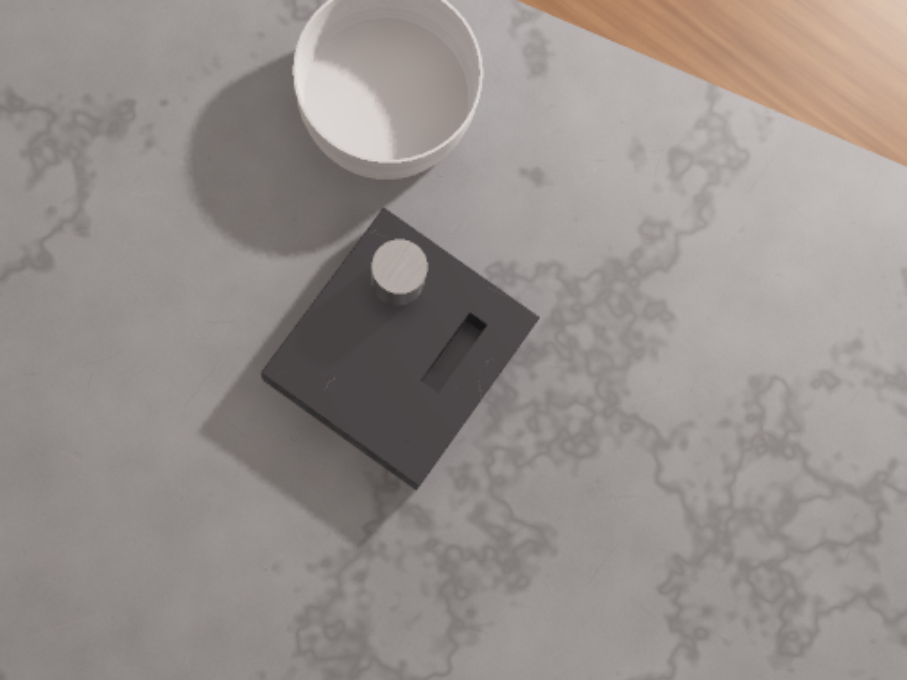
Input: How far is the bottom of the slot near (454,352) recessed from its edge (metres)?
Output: 0.015 metres
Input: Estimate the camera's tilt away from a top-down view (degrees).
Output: 12°
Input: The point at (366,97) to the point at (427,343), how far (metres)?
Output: 0.105 metres
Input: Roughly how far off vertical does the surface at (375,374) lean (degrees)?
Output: 90°
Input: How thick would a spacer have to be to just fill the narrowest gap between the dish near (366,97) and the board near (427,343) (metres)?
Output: 0.014 metres
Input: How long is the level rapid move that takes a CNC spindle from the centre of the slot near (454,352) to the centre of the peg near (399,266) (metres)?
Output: 0.035 metres
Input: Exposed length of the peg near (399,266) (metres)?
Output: 0.020 metres
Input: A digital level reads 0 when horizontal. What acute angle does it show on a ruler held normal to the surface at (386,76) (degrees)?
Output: 90°
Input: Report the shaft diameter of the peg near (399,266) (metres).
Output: 0.020 metres
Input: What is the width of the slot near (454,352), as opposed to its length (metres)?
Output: 0.008 metres
